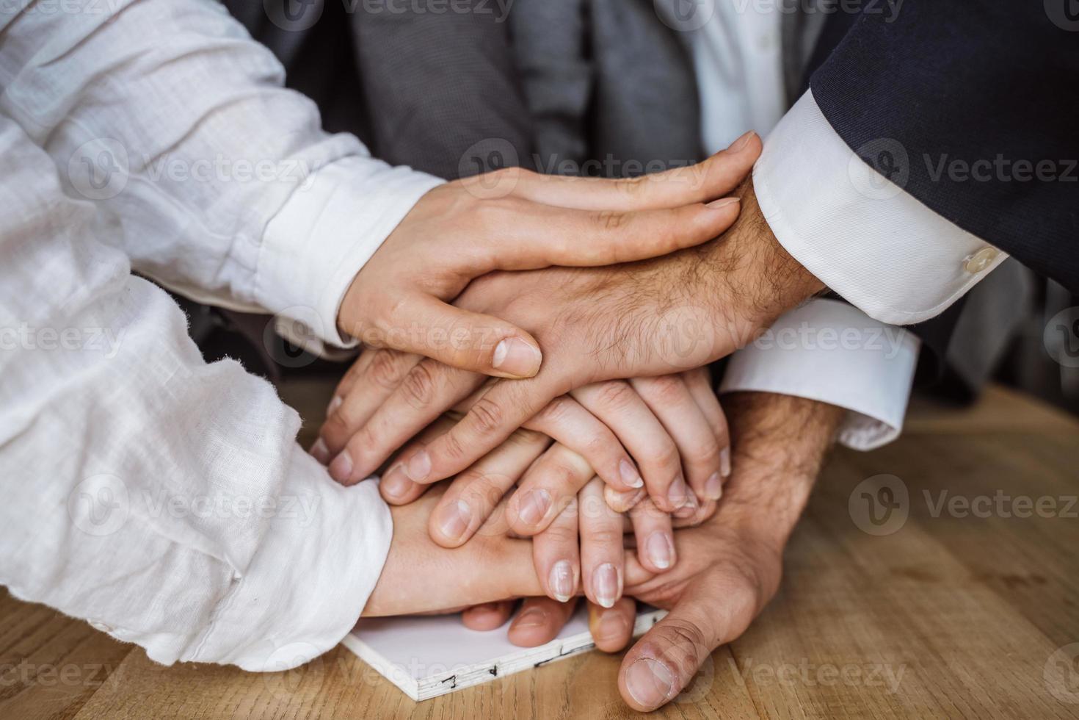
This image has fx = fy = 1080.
Do you think point (178, 603) or point (560, 602) is closer to the camera?
point (178, 603)
The white notebook — depth in mm? Just the number.
425
Using depth, how far is the white notebook at (462, 649) from point (484, 288) in mm? Just the number.
156
Depth of point (692, 463) from the viewer in mm? Just the number.
479
What's the range from the camera to point (484, 288) in mm? Just the number.
481
